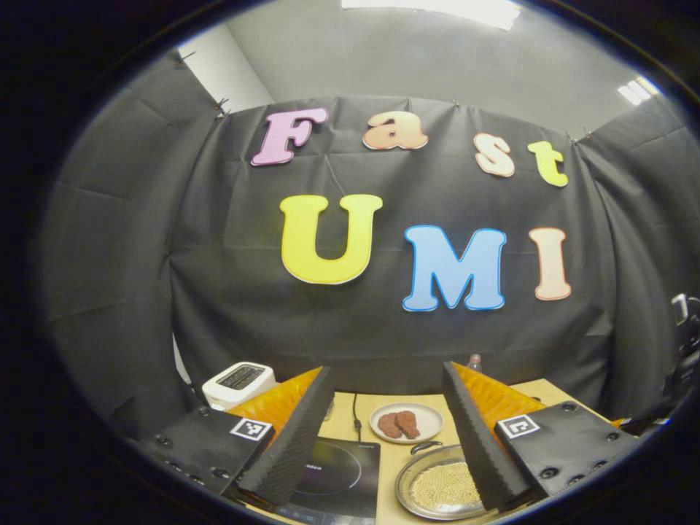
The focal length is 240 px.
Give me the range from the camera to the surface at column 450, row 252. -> From the viewpoint of this photo, the surface at column 450, row 252 is 26.9 inches away.
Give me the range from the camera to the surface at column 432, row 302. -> From the viewpoint of this photo, the surface at column 432, row 302 is 27.1 inches away.
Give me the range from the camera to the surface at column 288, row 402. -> From the viewpoint of this photo, the surface at column 288, row 402 is 3.9 inches away.
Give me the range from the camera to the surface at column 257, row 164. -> From the viewpoint of this photo, the surface at column 257, row 164 is 32.0 inches away.
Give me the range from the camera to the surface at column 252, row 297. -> From the viewpoint of this photo, the surface at column 252, row 297 is 29.8 inches away.
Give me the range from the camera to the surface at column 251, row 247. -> From the viewpoint of this photo, the surface at column 251, row 247 is 29.9 inches away.
